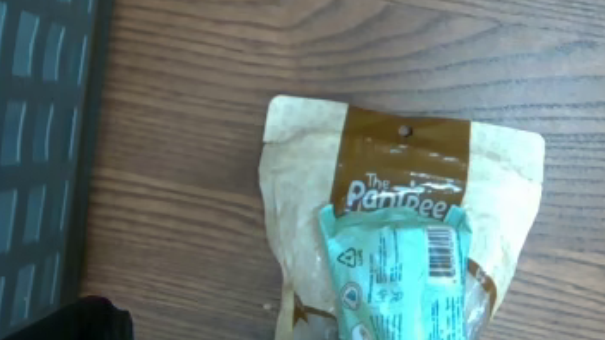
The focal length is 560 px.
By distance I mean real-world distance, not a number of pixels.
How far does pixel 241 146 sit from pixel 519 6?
17.7 centimetres

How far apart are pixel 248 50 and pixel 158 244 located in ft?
0.40

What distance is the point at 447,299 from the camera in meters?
0.26

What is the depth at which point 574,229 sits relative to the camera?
0.30m

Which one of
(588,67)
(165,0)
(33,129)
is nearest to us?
(33,129)

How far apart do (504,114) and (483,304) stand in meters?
0.10

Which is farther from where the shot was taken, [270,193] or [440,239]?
[270,193]

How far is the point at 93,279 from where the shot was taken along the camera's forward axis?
0.35 meters

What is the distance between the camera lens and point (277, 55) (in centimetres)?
32.1

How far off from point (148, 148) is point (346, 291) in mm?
149

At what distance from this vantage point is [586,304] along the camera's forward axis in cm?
29.7

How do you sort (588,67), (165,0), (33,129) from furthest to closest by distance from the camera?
1. (165,0)
2. (588,67)
3. (33,129)

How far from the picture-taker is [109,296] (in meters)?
0.34

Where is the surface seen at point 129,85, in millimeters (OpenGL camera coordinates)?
(-97, 49, -337)

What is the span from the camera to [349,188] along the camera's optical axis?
288mm

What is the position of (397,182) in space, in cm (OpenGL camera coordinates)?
(5.0, -0.7, -28.6)

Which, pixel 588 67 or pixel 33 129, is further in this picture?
pixel 588 67

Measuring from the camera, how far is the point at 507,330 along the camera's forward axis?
12.03 inches

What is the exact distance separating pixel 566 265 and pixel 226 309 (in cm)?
19.4

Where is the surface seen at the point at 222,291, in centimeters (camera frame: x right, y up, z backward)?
(-4.4, -6.8, -33.3)

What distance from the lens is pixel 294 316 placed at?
307 mm

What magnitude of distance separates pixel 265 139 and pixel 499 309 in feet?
0.53

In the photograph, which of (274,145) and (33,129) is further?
(274,145)
